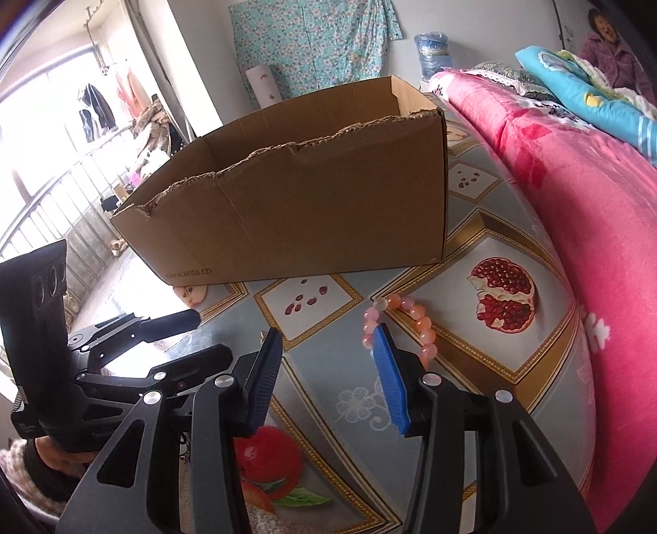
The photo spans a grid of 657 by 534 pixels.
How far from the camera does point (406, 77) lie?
4.945ft

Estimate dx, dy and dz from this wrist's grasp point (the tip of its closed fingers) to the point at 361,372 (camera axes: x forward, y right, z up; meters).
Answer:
(0.013, 0.021, -0.024)

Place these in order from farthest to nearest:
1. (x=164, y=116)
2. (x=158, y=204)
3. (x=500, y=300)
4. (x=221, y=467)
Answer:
(x=164, y=116) > (x=158, y=204) > (x=500, y=300) > (x=221, y=467)

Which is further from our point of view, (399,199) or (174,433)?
(399,199)

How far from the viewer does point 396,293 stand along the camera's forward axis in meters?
0.173

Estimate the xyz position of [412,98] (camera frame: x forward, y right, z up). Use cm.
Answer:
(15.2, 6.6, 13.2)

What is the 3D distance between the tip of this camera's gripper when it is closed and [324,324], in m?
0.045

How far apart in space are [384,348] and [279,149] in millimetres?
112

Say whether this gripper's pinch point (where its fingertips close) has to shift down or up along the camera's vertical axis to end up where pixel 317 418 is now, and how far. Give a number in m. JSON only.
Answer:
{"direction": "down", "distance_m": 0.050}

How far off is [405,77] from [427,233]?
212.0 cm

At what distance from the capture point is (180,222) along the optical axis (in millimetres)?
174

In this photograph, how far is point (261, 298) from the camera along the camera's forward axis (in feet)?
0.685

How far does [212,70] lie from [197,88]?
213 millimetres

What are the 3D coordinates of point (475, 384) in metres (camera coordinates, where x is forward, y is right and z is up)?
(0.113, 0.084, -0.063)

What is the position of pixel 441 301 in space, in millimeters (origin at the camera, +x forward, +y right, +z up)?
(157, 78, -20)

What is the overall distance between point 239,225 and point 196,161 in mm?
232

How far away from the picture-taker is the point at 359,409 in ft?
0.417

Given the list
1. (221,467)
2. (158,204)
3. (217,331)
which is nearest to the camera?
(221,467)

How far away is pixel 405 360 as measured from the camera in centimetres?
8.9

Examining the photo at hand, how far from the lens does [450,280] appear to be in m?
0.165

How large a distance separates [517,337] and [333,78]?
7.176 ft

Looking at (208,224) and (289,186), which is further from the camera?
(208,224)

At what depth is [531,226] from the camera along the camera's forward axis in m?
0.169

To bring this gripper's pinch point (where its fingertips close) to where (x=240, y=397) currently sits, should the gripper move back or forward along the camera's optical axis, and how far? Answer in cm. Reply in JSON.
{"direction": "back", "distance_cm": 6.0}

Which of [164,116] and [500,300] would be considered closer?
[500,300]

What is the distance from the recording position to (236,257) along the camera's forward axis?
0.660 feet

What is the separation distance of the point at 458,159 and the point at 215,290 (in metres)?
0.316
